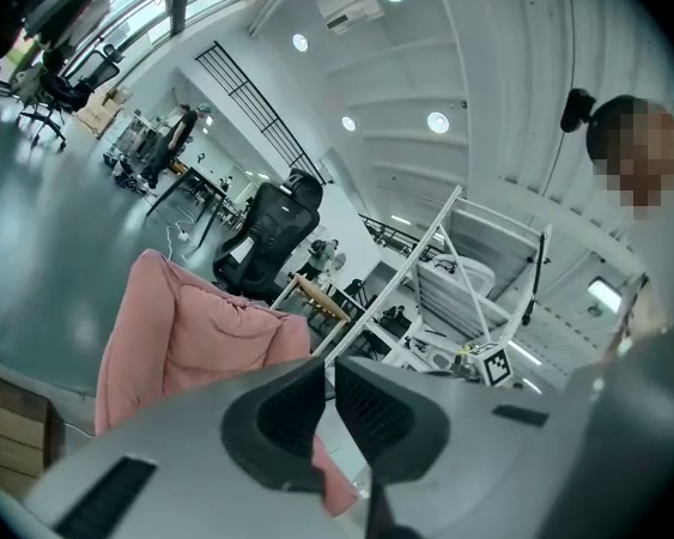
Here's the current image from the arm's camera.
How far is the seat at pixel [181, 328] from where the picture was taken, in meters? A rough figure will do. 0.34
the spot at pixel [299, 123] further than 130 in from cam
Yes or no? yes
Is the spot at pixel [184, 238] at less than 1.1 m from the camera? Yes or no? no
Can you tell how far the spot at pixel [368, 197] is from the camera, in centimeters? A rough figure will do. 636
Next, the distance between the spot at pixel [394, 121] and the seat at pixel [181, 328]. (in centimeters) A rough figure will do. 543
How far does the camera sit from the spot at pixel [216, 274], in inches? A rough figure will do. 40
